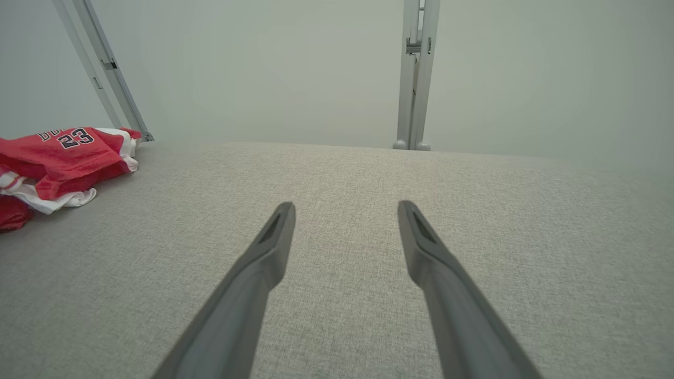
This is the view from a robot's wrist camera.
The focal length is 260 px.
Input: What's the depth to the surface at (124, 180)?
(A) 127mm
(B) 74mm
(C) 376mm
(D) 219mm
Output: (C) 376mm
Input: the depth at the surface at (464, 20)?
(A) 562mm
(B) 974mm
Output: (A) 562mm
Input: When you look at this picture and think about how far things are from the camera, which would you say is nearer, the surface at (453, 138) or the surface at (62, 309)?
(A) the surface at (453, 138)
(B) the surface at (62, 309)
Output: (B) the surface at (62, 309)
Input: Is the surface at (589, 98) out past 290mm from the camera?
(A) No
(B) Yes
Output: (B) Yes
